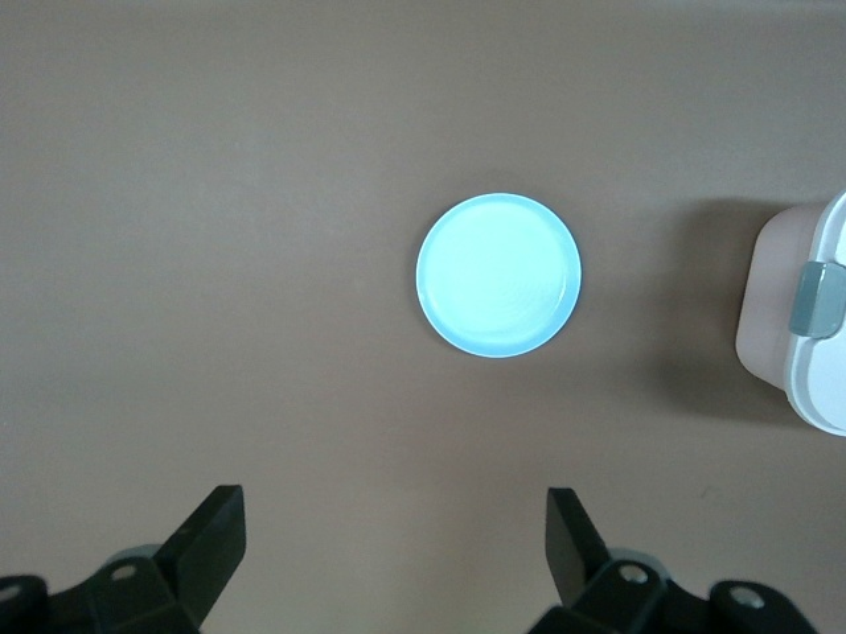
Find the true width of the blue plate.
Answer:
186 mm
